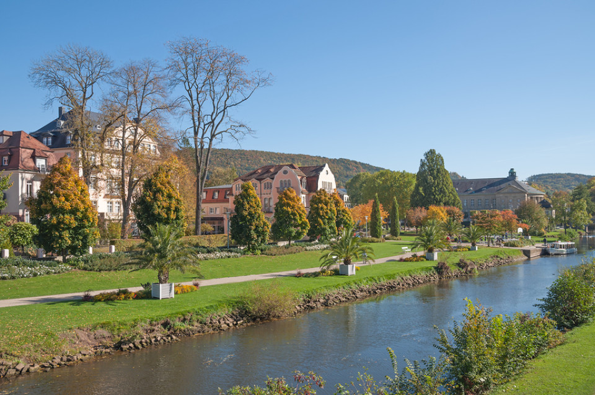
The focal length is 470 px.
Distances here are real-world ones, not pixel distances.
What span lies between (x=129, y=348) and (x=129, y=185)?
26.8 m

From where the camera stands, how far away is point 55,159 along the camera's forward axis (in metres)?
52.8

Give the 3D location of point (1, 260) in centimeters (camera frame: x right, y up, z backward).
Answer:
(-1646, -352, -2592)

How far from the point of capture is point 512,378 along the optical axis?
1157cm

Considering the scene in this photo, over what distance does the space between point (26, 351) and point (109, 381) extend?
3.30 meters

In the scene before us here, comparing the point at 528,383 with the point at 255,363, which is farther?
the point at 255,363

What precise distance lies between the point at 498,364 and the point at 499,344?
0.54 m

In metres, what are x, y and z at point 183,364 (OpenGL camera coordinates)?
(-3.82, -5.57, -15.58)

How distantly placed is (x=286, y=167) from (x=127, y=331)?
52.1 metres

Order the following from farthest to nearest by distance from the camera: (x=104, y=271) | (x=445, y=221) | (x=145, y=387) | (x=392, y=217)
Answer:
(x=392, y=217), (x=445, y=221), (x=104, y=271), (x=145, y=387)

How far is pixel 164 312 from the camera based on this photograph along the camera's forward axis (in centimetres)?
1936

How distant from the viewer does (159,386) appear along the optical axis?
44.9 ft

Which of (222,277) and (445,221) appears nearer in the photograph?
(222,277)

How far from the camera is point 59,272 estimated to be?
2667 centimetres

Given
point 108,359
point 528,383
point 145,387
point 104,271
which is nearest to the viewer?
point 528,383

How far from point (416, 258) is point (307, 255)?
956 cm

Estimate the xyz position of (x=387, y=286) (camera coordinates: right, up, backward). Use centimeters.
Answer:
(581, -575, -3022)

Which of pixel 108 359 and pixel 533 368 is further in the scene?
pixel 108 359

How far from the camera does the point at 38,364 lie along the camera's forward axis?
1488 cm

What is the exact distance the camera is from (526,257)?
2062 inches

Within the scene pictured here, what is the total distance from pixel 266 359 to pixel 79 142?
31.6 meters

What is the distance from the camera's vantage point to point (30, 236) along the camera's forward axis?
1117 inches

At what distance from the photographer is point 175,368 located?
15.2m
